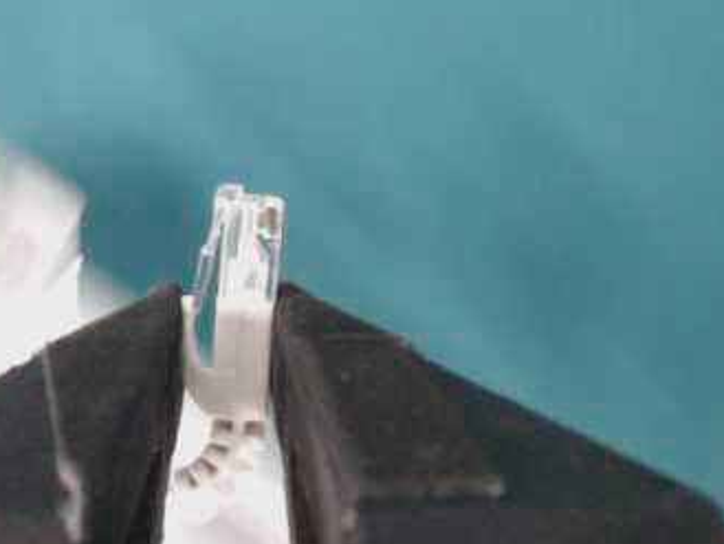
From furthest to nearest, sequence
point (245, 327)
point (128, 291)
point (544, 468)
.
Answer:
point (128, 291) → point (245, 327) → point (544, 468)

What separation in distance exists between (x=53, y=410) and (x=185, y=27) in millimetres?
159

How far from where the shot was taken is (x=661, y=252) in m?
0.257

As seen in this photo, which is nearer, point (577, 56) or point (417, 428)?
point (417, 428)

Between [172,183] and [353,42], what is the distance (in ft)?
0.135

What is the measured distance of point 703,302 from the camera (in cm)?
25.6

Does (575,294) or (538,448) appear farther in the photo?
(575,294)

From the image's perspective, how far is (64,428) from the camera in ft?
0.318

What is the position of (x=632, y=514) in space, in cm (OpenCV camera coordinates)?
(1.6, 1.4, 8.7)

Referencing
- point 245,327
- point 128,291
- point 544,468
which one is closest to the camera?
point 544,468

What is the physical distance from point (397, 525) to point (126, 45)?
0.584 ft

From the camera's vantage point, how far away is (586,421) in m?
0.250

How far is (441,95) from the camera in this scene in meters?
0.255

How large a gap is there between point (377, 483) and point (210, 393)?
0.070 metres

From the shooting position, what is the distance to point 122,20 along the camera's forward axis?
0.249 m

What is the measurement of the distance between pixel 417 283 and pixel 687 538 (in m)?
0.165

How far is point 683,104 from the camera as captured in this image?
0.262 m

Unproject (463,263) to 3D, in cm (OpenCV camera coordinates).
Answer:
(1.7, -0.2, 25.1)

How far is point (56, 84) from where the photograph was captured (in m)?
0.245

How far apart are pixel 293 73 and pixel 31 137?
4.7 cm

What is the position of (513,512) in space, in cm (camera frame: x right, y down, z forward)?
(0.9, 1.4, 8.6)

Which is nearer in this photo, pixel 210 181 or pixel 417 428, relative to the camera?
pixel 417 428

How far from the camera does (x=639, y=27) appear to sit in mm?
263
